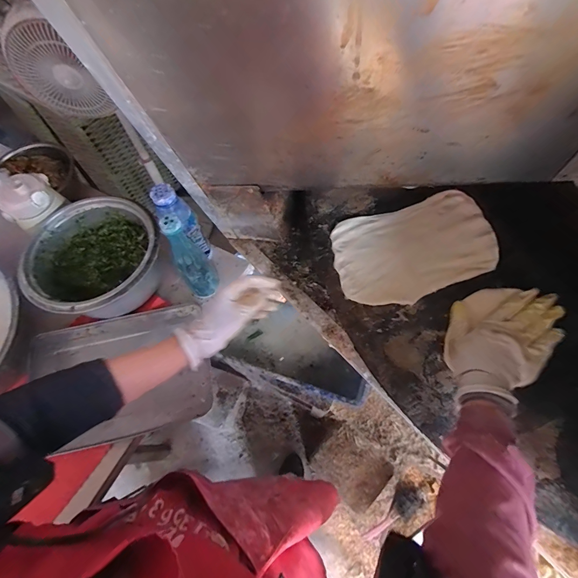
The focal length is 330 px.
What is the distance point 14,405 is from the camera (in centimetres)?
35.8

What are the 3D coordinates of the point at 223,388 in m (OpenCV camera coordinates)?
(-0.234, 0.355, 1.192)

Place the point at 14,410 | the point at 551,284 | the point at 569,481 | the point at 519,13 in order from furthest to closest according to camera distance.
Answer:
the point at 551,284
the point at 569,481
the point at 14,410
the point at 519,13

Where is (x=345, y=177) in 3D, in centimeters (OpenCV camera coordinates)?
(7.5, -14.8, 44.2)

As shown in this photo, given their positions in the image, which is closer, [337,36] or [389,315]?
[337,36]

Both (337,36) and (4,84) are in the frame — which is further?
(4,84)

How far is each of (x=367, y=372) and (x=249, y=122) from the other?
0.403 m

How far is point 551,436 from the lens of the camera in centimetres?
43.0

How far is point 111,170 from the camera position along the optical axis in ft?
4.737

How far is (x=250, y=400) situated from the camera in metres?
1.355

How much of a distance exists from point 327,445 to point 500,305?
0.823 m

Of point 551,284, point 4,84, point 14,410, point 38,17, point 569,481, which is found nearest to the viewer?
point 14,410

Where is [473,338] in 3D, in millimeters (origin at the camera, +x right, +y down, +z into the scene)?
(245, 66, 444)

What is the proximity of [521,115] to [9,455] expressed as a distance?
22.74 inches

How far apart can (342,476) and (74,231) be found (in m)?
1.029

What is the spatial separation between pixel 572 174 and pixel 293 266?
41.5 cm

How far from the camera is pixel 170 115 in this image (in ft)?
1.208

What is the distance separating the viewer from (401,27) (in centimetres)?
26.4

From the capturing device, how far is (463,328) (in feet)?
1.508

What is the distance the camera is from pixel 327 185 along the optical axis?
462 mm

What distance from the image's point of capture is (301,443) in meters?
1.288

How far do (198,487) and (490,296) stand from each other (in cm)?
47.9

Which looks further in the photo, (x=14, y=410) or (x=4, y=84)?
(x=4, y=84)
